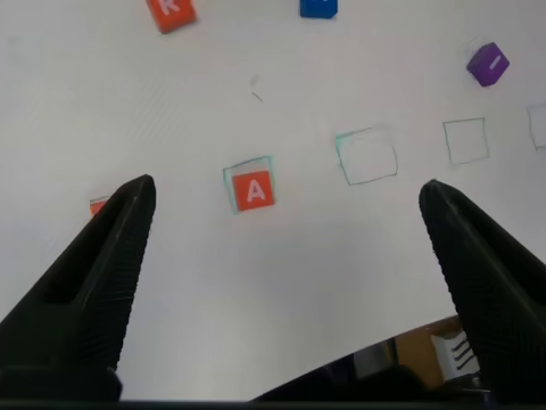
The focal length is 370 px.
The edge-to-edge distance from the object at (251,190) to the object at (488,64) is 0.238 meters.
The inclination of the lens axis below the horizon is 72°.
